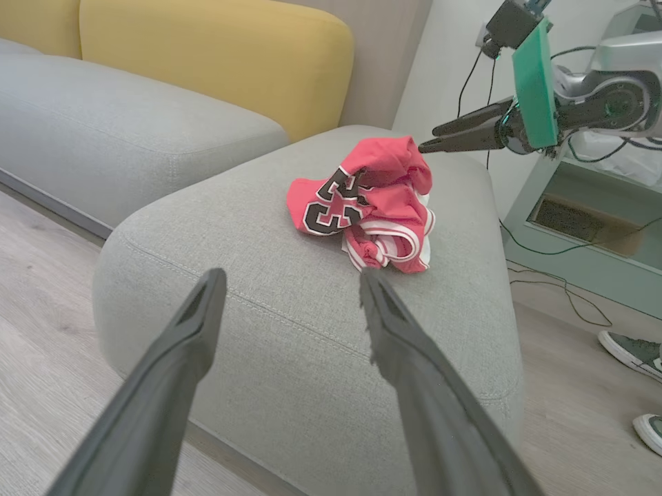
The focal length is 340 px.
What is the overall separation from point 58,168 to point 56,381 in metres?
0.526

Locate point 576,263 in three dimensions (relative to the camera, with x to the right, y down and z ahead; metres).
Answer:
(0.914, 0.057, 1.325)

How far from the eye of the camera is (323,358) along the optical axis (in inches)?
13.70

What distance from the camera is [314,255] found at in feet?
1.384

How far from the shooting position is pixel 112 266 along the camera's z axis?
0.417 metres

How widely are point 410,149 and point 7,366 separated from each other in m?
0.765

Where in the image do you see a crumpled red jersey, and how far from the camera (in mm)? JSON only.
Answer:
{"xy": [365, 202], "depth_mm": 403}

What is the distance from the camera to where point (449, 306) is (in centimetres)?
40.7

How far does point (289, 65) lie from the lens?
1064 millimetres

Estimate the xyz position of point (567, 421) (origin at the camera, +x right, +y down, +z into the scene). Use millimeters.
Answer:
(525, 387, 788)

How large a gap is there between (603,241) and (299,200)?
1353 mm

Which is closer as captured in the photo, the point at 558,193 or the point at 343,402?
the point at 343,402

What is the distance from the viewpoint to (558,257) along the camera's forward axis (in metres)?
1.337

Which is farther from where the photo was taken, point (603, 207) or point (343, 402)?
point (603, 207)

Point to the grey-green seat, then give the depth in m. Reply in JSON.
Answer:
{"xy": [276, 324], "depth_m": 0.360}

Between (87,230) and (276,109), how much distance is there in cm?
69.3

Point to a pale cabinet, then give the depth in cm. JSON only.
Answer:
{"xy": [598, 272], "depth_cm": 131.0}

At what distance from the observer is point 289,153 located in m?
0.752

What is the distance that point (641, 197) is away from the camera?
48.14 inches

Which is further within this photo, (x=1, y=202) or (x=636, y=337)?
(x=636, y=337)
